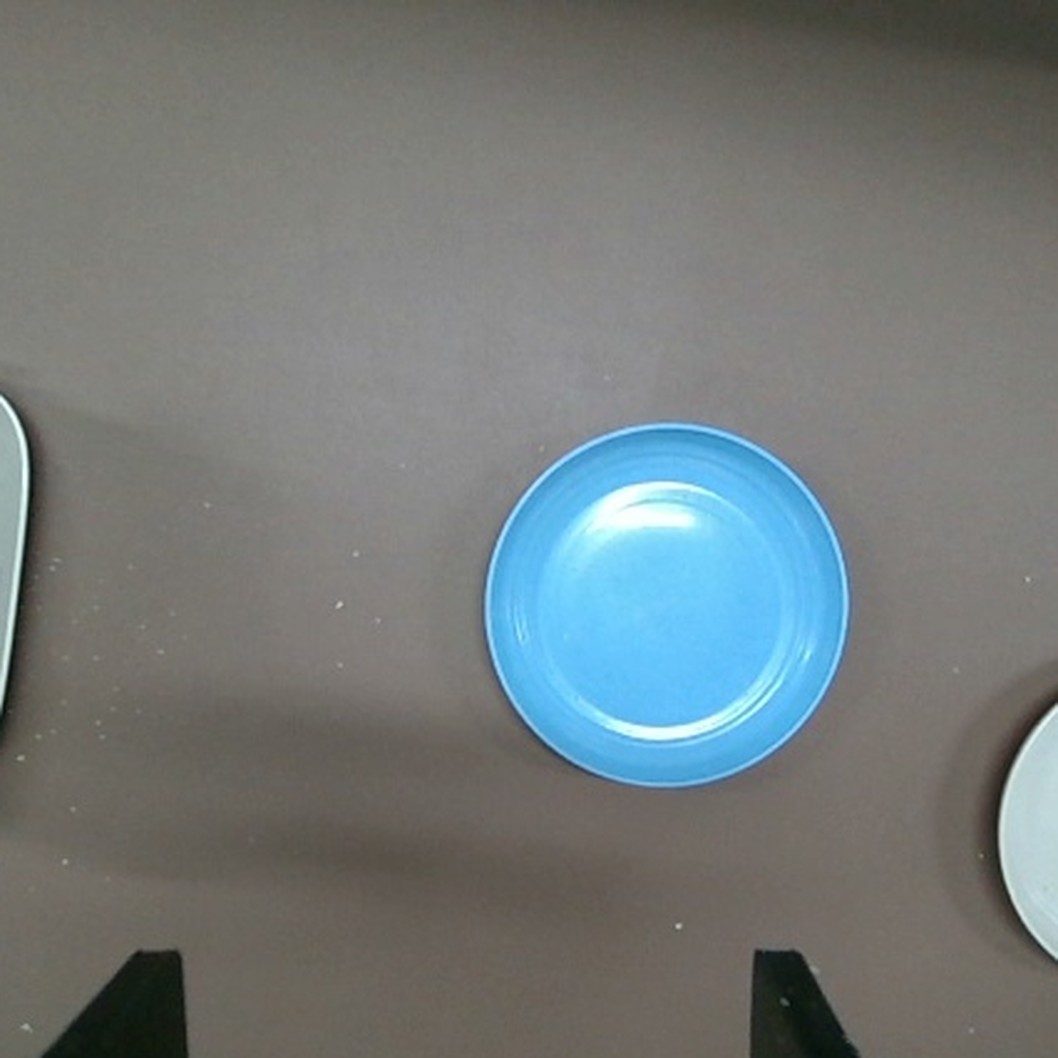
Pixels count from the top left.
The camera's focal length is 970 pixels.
How wide should I open the fingers to get around the blue plate? No need to be exact. Use a full sentence.
=> Width-wise, the blue plate comes in at 20 cm.
Find the distance between the blue plate and the camera. No need to be exact. Use a full sentence.
=> From the viewpoint of this photo, the blue plate is 54 cm away.
